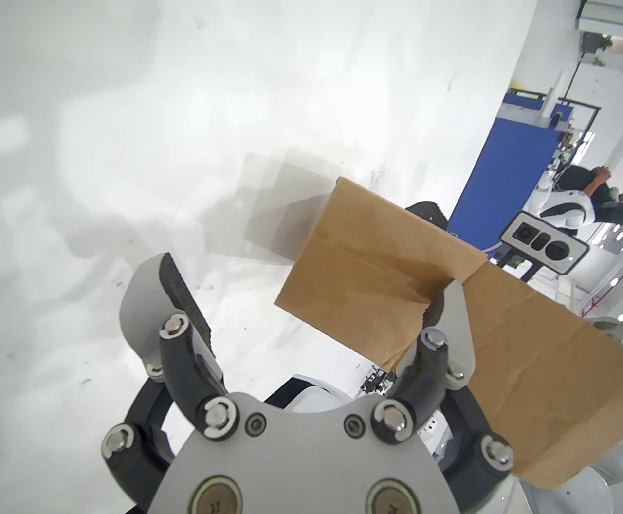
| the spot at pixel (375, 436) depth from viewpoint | 55 millimeters |
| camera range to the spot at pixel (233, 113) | 109 millimeters |
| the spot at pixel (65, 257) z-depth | 89 millimeters |
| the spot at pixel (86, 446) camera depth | 139 millimeters |
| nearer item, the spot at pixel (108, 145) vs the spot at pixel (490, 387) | The spot at pixel (108, 145) |
